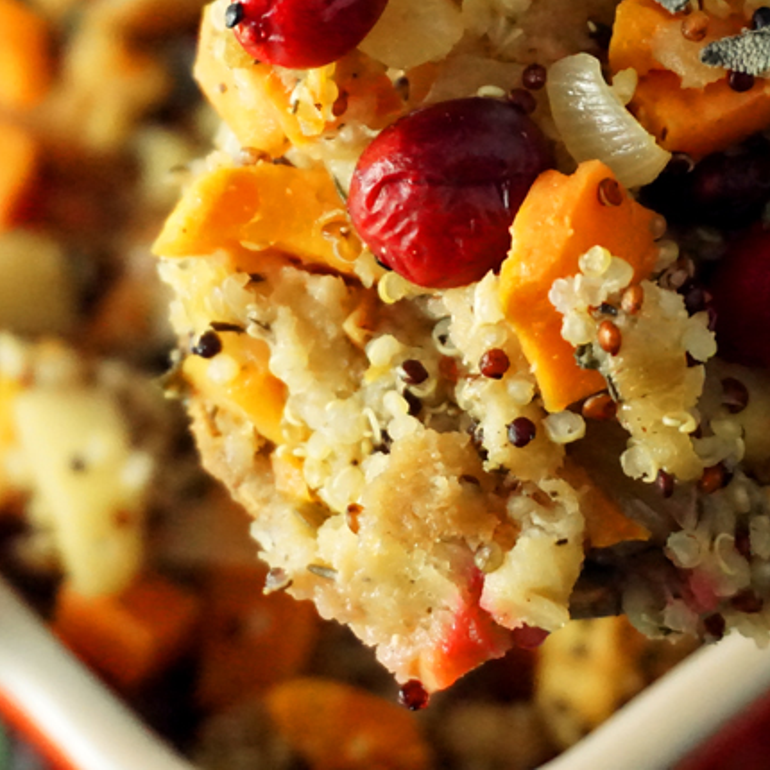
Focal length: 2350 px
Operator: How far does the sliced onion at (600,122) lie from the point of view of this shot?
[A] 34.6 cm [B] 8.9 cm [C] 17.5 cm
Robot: [C]
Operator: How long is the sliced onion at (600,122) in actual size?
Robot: 1.1 cm
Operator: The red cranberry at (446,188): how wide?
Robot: 1.5 cm
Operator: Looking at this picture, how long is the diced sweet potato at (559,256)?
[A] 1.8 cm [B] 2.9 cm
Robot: [A]
